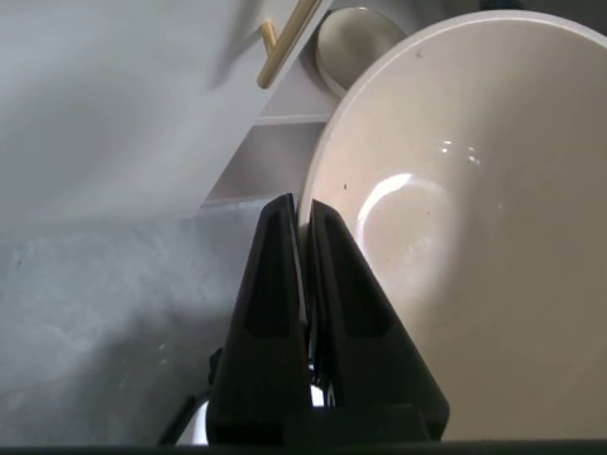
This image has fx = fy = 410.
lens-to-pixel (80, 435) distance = 0.633m
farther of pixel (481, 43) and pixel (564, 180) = Pixel (564, 180)
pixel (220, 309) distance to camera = 0.786m
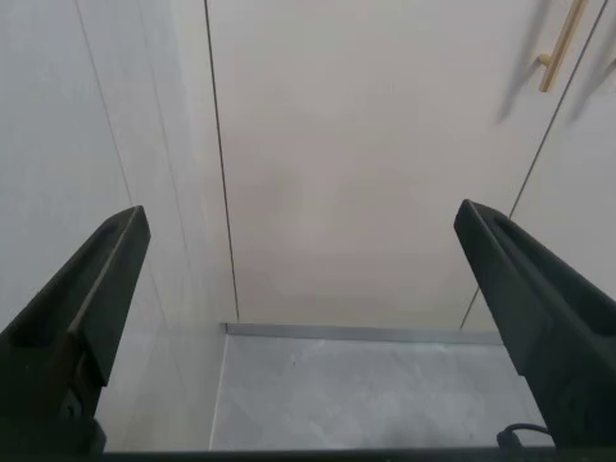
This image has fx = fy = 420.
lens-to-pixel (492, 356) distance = 0.854m
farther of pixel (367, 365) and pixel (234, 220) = Pixel (367, 365)
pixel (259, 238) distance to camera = 0.614m
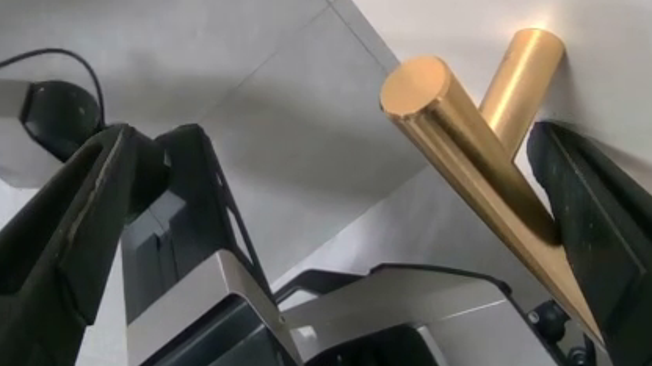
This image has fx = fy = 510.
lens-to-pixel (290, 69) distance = 0.722m
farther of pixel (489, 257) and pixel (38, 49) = Pixel (489, 257)
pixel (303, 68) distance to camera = 0.723m
